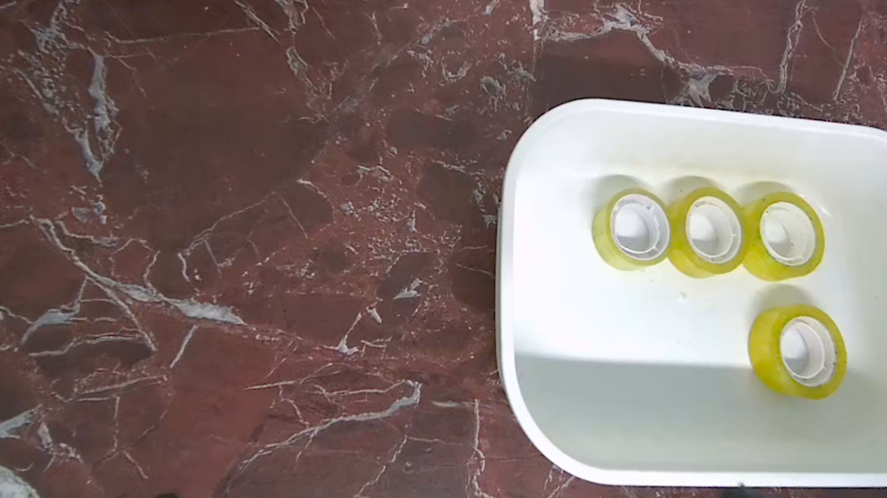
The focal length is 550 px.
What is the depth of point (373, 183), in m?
0.313
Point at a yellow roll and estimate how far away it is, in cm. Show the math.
Pixel: (785, 236)
Opposite edges: (784, 192), (784, 278)
Size in the image = 278 - 192 = 86 px
Real size ~ 4.8 cm
Distance = focal length * real size / size in the image = 550 * 4.8 / 86 = 30.7 cm
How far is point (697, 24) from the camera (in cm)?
37.1
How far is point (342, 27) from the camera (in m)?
0.331
